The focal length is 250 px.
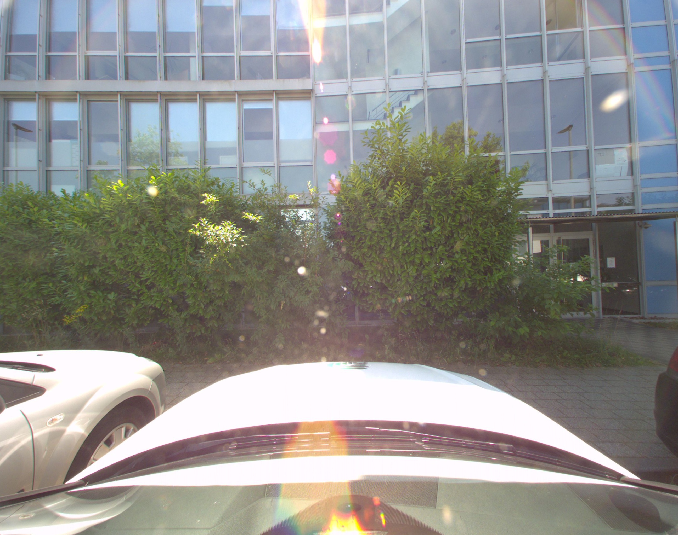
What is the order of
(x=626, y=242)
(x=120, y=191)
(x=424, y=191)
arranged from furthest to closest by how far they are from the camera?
1. (x=626, y=242)
2. (x=120, y=191)
3. (x=424, y=191)

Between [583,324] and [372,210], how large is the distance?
3.96 meters

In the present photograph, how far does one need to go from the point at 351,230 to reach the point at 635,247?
921cm

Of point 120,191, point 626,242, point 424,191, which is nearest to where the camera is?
point 424,191

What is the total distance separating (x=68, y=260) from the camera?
4.56 meters

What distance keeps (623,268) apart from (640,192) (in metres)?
2.29

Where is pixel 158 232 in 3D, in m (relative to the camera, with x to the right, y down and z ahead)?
(-2.98, -0.53, 4.07)

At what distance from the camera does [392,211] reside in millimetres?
3820

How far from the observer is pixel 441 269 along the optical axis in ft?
12.5

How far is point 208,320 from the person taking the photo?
4.50m

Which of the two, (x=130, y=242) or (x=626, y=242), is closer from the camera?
(x=130, y=242)

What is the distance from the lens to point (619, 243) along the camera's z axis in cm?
807

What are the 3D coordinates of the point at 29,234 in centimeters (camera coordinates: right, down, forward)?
(-547, -55, 442)

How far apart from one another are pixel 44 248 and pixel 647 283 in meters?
14.6

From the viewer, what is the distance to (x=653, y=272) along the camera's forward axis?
7.51 metres

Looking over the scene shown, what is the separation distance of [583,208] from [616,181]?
1705 mm

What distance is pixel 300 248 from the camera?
3882 millimetres

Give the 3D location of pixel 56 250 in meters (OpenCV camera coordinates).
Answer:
(-5.19, -0.28, 4.57)

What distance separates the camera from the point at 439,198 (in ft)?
12.8

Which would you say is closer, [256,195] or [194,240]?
[194,240]

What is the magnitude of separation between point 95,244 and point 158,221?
1036 mm

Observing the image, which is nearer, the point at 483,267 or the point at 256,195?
the point at 483,267

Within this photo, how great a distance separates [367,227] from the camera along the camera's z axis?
12.6 ft
